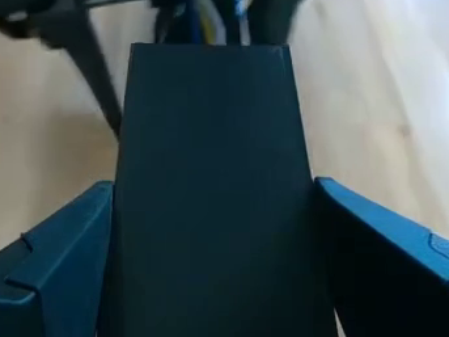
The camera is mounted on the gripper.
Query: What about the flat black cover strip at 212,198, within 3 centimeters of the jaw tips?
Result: yes
